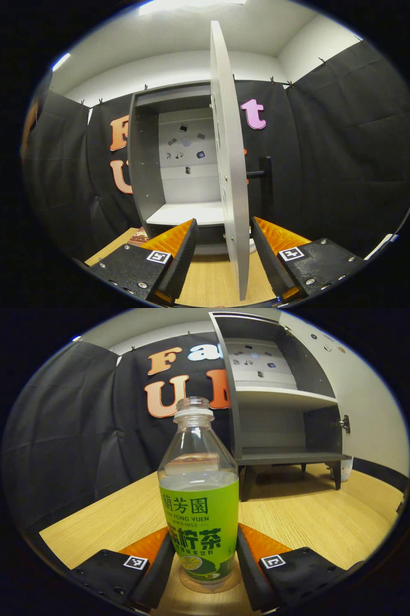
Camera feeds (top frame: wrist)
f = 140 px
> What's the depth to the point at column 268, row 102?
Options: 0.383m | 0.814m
0.383m
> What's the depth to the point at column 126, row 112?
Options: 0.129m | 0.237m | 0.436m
0.436m
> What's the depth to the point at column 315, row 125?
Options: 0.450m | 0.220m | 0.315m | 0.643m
0.315m
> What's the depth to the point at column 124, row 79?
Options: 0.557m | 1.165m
0.557m
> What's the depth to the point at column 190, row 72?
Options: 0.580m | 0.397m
0.580m
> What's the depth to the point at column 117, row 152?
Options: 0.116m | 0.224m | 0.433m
0.433m
